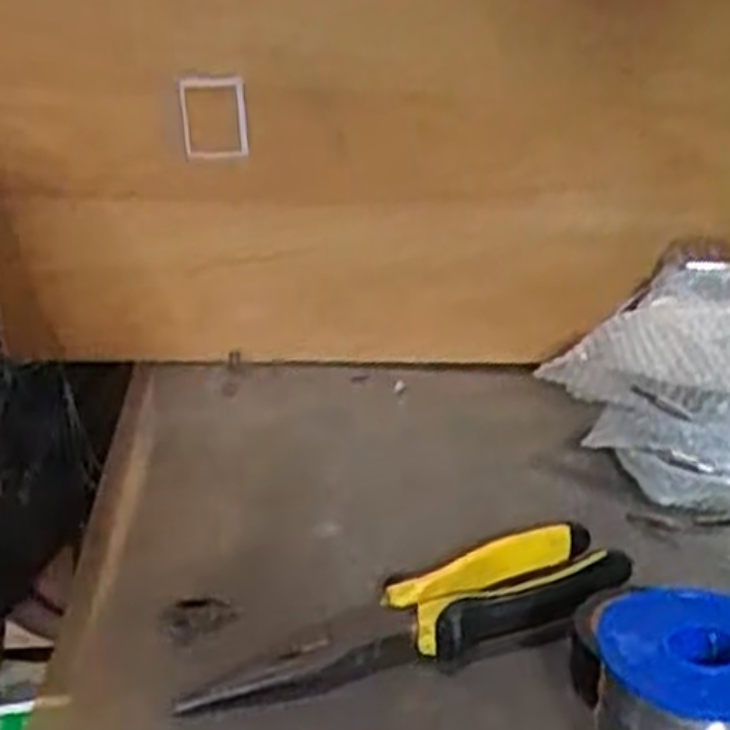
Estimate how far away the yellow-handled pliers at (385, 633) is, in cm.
46.1
